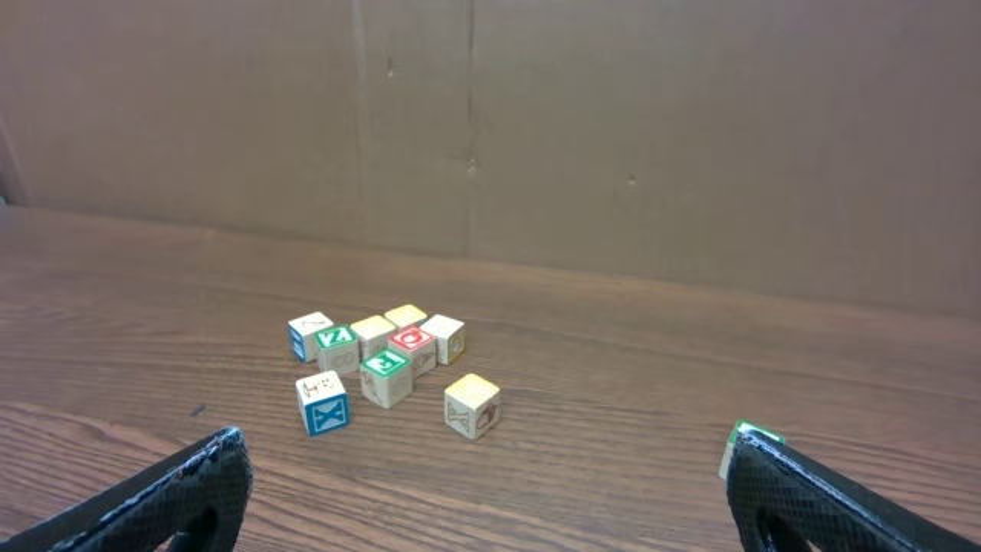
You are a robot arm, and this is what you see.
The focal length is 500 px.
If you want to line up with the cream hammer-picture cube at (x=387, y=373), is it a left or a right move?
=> left
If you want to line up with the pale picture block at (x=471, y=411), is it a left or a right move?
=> left
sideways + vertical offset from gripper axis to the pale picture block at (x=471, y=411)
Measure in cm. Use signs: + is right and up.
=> [-1.1, -15.9]
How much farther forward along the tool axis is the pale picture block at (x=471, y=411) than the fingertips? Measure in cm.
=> 20.2
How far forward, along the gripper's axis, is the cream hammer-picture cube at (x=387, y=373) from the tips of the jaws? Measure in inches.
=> 9.4
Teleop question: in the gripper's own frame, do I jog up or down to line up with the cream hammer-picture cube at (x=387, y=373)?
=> down
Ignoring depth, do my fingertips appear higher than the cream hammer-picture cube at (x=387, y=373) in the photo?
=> no
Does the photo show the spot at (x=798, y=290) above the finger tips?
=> yes
